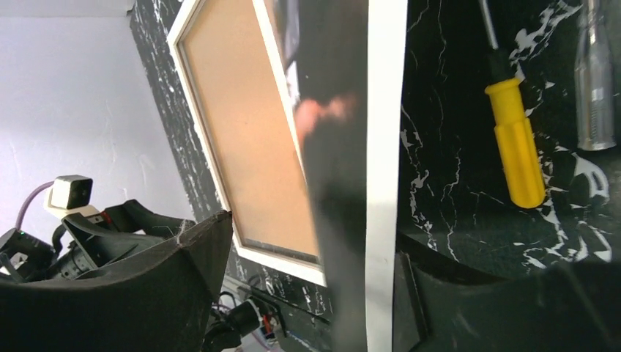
Work out how far the point at (561,140) is from the camera's viewpoint. (Unit: cm) Answer in JSON.
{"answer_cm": 18.7}
Which of these two is further from the camera: the point at (311,328), the point at (581,237)? Answer in JSON.
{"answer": "point at (311,328)"}
In terms of distance to the camera, which is greater: the point at (228,136) or the point at (475,165)? Answer in JSON.
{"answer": "point at (228,136)"}
Give me the direct distance from the point at (561,140) to the point at (186,156). (Unit: cm) Answer in JSON.
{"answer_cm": 76.0}
Which one is less deep in the scene, the point at (186,156) or the point at (455,268)? Answer in JSON.
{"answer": "point at (455,268)"}
